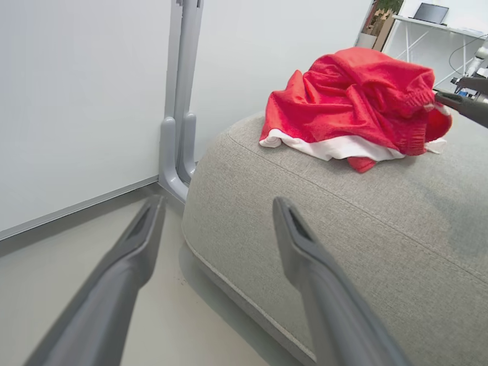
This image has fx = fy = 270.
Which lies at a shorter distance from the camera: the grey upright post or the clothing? The clothing.
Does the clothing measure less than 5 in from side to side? No.
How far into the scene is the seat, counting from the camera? 10.5 in.
